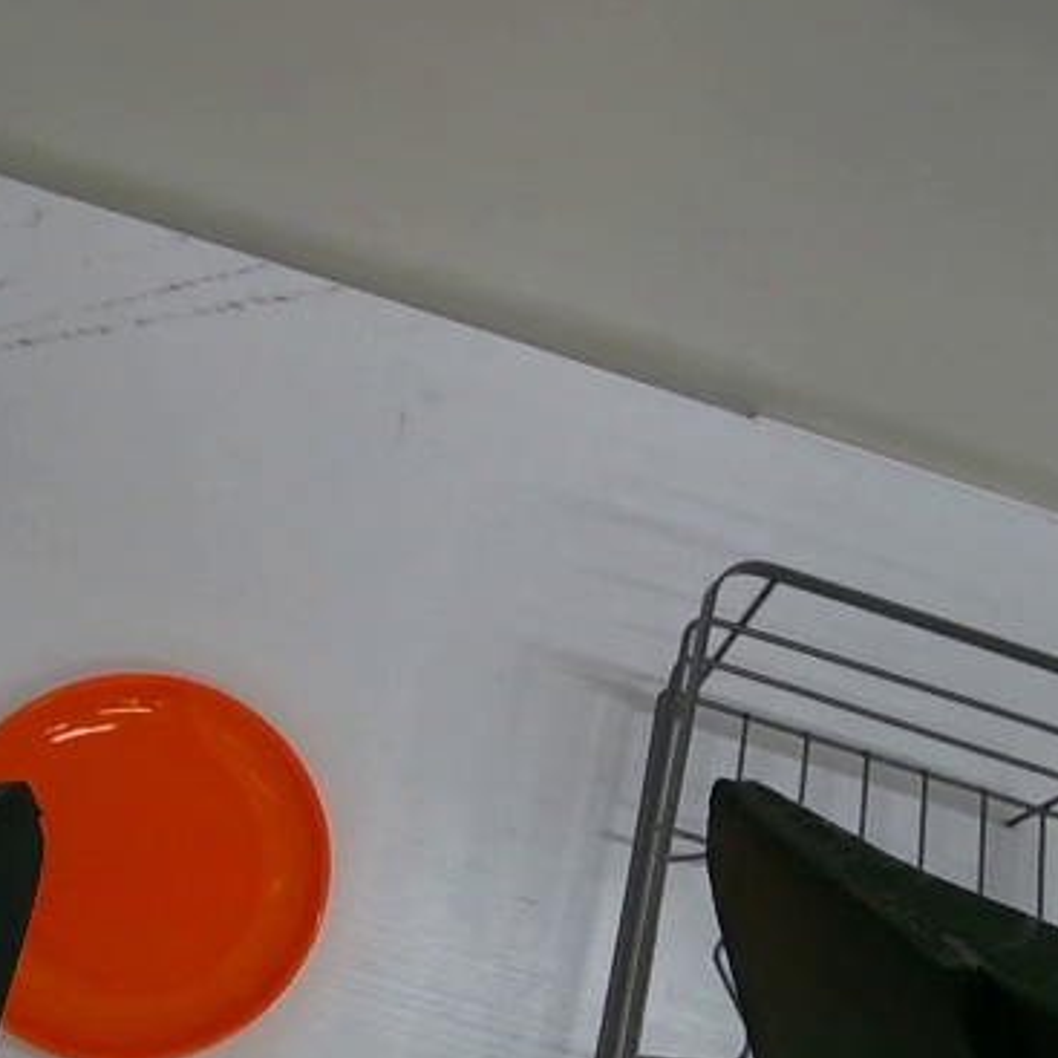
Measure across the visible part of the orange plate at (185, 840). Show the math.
Physical size ~ 15.2 cm
Edges: (109, 675), (193, 1049)
Apparent size = sqrt((193 - 109)**2 + (1049 - 675)**2) = 383 px
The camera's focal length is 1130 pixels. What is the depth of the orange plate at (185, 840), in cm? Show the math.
Depth = focal length * physical size / apparent size = 1130 * 15.2 / 383 = 44.8 cm
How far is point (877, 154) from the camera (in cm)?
43.8
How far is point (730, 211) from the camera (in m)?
0.48
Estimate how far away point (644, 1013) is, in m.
0.47
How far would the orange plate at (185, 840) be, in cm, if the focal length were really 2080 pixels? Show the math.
Depth = focal length * physical size / apparent size = 2080 * 15.2 / 383 = 82.5 cm
